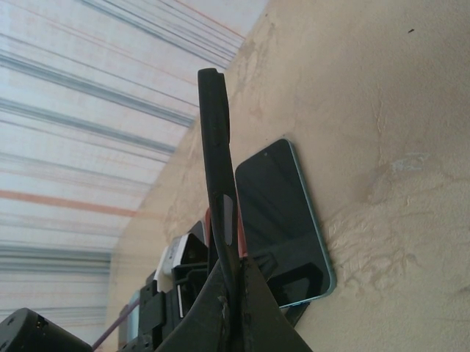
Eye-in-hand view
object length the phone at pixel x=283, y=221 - 0.153 metres.
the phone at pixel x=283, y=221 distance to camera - 0.259 metres.
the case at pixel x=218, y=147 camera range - 0.102 metres.
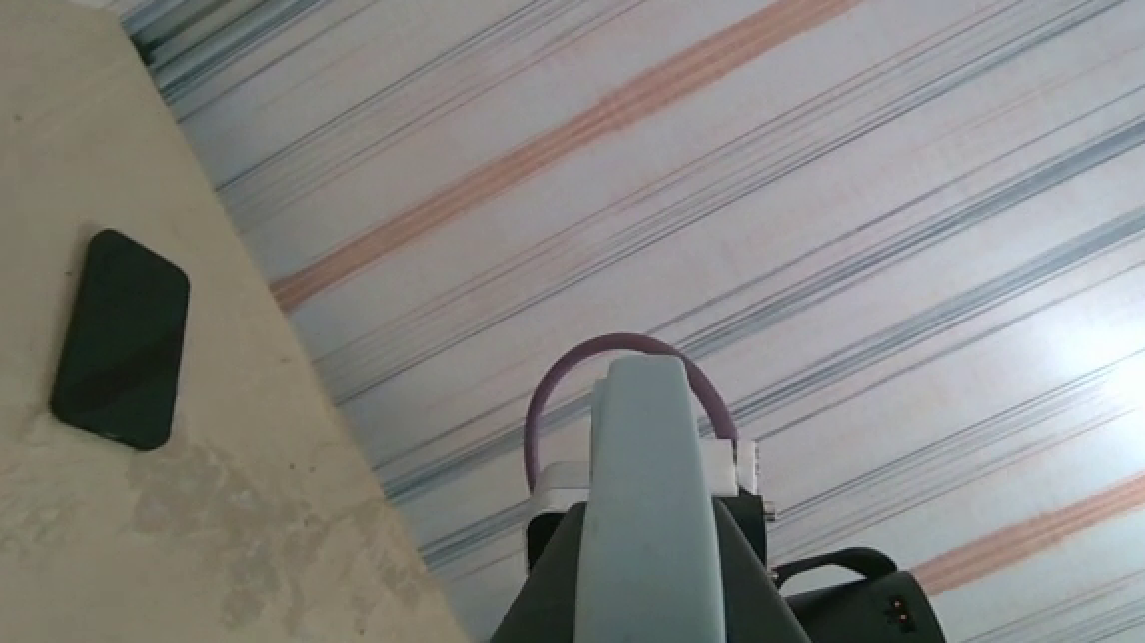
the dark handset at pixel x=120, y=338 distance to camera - 0.499 metres.
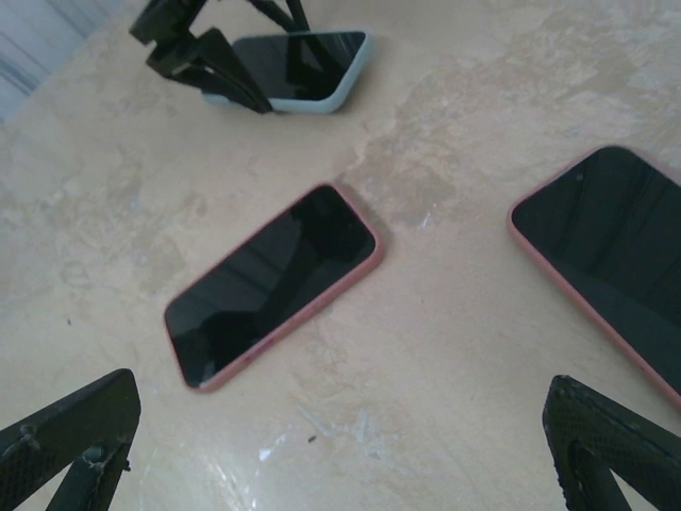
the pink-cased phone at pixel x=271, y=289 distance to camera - 0.261 metres.
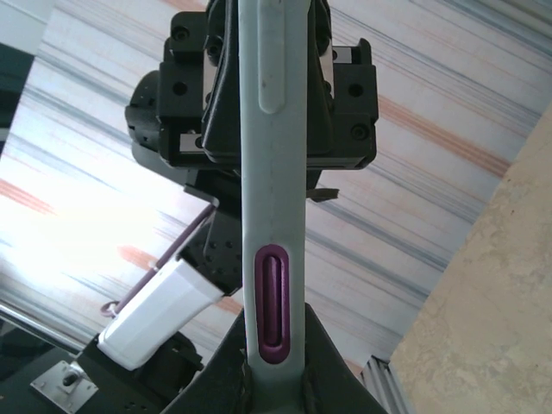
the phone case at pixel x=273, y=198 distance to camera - 0.067 metres.
